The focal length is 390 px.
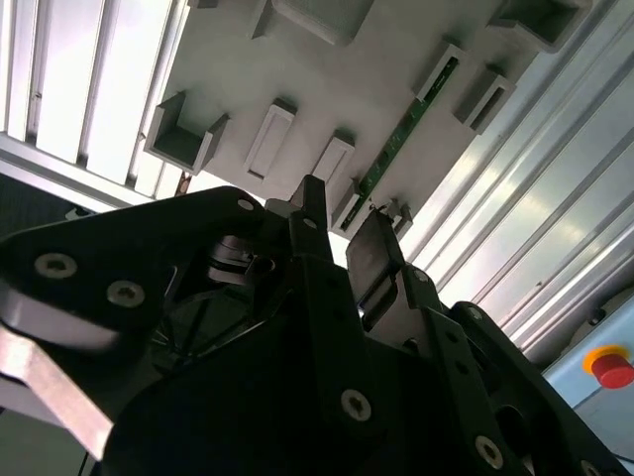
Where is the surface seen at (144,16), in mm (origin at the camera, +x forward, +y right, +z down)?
(254, -112, -144)

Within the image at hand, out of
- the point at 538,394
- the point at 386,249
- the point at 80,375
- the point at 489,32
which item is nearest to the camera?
the point at 80,375

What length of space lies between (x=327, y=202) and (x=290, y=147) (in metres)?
0.052

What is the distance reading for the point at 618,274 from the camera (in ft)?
1.110

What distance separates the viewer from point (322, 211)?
131 millimetres

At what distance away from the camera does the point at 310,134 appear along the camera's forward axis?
28.2 cm

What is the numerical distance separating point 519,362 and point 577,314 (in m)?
0.326

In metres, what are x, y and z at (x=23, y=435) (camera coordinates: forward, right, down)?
(1.238, -0.932, 0.637)

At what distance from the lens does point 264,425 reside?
6.2 centimetres

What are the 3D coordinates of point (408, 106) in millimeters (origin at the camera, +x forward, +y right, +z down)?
(269, 64, -89)

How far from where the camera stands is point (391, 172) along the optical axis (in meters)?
0.294

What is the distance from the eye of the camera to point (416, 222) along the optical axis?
325mm

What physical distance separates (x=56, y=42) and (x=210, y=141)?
0.132 metres

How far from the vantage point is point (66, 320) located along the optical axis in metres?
0.061

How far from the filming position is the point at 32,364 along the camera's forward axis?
0.064 metres

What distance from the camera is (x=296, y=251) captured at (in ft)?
0.338

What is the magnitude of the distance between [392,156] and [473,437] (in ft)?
0.737

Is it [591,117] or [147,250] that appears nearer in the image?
[147,250]

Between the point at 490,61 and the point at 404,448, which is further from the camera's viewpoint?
the point at 490,61

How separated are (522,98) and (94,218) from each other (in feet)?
0.928

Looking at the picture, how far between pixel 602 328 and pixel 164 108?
1.252ft

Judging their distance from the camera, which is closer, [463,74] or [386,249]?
[386,249]

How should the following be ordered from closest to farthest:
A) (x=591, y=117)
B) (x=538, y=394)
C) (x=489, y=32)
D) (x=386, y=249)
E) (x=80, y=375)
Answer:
(x=80, y=375), (x=538, y=394), (x=386, y=249), (x=489, y=32), (x=591, y=117)
